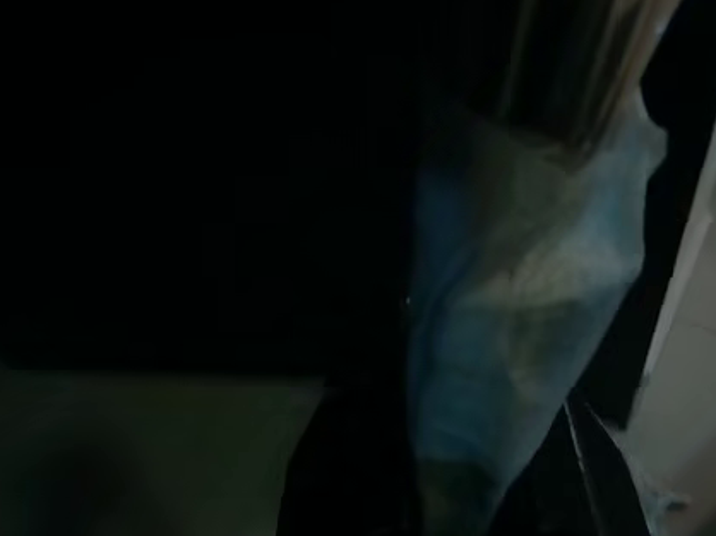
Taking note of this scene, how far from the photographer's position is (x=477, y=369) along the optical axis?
0.189ft

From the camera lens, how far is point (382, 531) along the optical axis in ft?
0.212

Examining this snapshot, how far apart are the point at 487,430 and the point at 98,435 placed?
955 mm

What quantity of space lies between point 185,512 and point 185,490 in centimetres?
2.7

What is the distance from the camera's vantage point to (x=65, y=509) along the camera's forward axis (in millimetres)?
871

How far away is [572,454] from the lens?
6.6 centimetres

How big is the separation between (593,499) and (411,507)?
0.058 feet

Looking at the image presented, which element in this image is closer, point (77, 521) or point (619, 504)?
point (619, 504)

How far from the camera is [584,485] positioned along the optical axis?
66 mm

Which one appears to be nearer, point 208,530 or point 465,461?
point 465,461

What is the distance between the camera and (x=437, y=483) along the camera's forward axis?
0.063m

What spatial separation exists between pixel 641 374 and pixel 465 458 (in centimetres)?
77.3

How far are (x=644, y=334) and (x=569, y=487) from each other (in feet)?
2.316

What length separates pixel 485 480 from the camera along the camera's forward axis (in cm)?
6.3

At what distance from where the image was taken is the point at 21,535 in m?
0.863

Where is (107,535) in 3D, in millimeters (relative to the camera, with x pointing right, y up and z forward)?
(-304, -325, 848)

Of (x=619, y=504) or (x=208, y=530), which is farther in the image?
(x=208, y=530)

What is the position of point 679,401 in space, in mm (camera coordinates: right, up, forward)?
(402, -168, 832)

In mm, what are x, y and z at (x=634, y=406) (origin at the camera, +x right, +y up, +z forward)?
(337, -169, 812)

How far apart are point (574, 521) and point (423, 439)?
0.018 m

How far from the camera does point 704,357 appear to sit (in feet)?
2.830
